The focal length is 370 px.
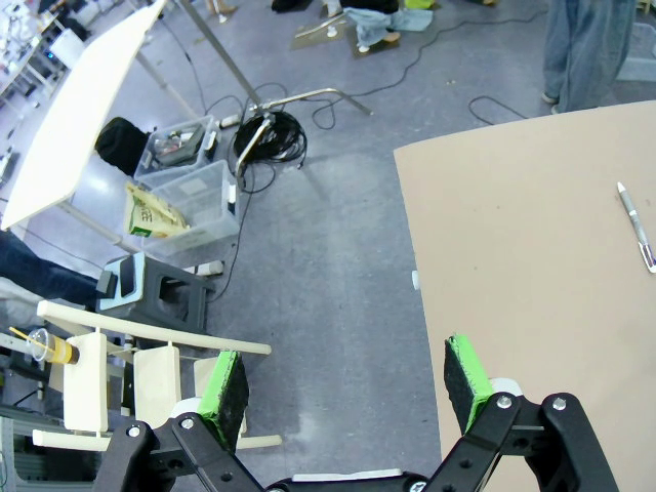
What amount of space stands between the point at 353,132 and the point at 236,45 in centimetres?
154.3

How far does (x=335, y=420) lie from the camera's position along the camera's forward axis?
1274mm

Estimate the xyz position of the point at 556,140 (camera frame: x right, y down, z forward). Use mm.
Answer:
(352, -170, 481)

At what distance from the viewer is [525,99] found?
4.929 feet

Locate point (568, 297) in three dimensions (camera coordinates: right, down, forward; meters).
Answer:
(0.305, 0.059, 0.401)

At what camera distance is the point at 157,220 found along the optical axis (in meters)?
1.721

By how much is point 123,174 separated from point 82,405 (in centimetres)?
196.7

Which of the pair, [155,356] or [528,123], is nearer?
[528,123]

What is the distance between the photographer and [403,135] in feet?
5.424

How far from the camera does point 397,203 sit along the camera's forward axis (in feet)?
5.005

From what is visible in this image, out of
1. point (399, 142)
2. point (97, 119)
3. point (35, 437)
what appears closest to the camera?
point (35, 437)

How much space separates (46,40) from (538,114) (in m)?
6.935

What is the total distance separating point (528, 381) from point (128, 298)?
1.316 m

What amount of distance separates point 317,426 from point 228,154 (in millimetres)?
1524

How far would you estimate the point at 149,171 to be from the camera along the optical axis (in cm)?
210.3

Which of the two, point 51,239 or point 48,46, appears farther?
point 48,46

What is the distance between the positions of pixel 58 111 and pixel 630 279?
1.995 meters

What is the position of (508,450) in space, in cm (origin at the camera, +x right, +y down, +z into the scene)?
(5.2, 5.7, 8.7)

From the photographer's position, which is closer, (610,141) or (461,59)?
(610,141)

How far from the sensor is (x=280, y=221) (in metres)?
1.699

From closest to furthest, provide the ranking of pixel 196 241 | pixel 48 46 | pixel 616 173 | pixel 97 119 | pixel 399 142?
pixel 616 173 → pixel 97 119 → pixel 399 142 → pixel 196 241 → pixel 48 46

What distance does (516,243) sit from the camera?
1.482 ft

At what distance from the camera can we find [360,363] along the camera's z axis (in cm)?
132.7
